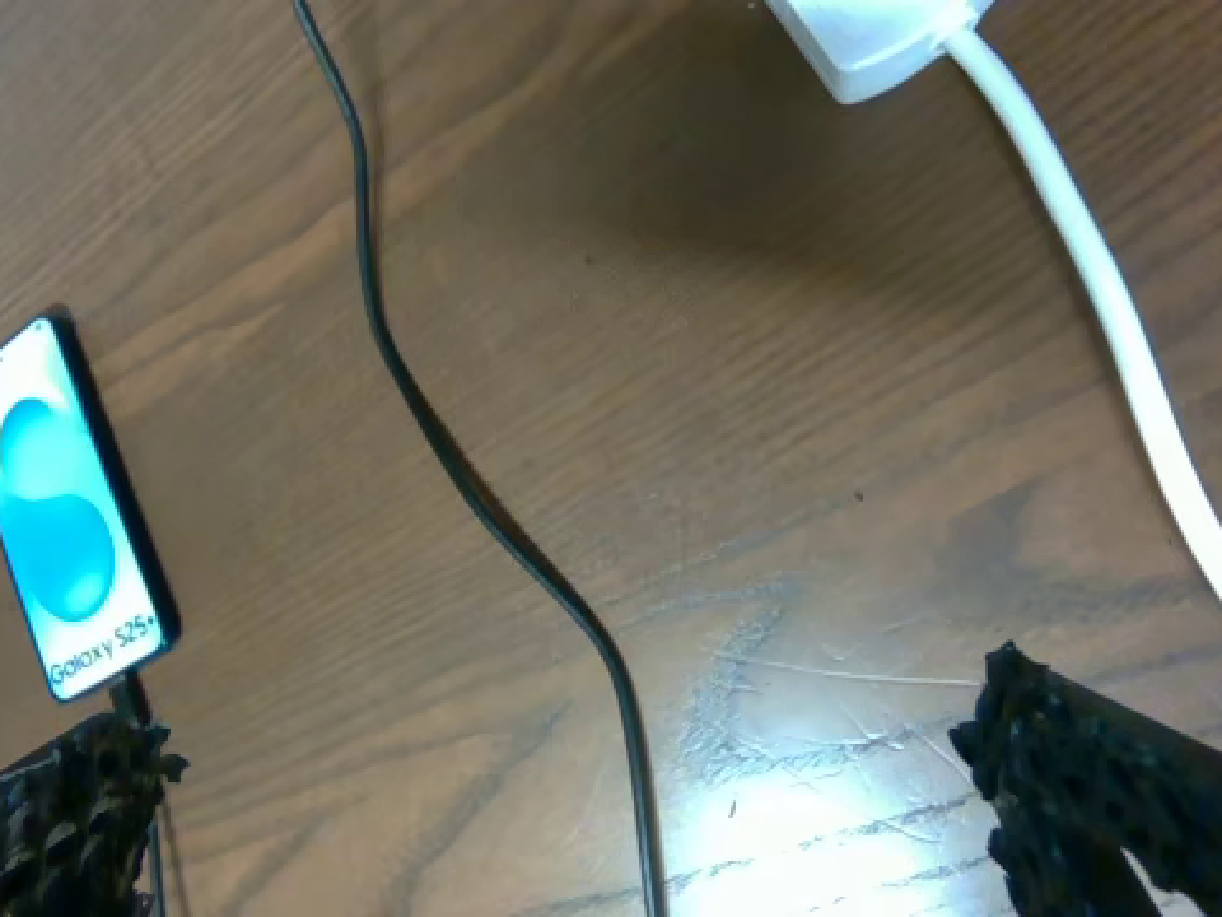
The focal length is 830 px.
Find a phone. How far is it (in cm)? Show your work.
Pixel: (92, 589)
Endpoints: (3, 348), (121, 671)
Apparent span = sqrt((121 - 3)^2 + (671 - 348)^2) = 344 px
Actual span ≈ 15.2 cm
Depth = focal length * actual span / apparent span = 830 * 15.2 / 344 = 36.7 cm
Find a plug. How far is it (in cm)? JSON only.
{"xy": [869, 39], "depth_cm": 22.2}
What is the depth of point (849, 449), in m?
0.245
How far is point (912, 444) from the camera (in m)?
0.239
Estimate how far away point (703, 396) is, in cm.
26.1
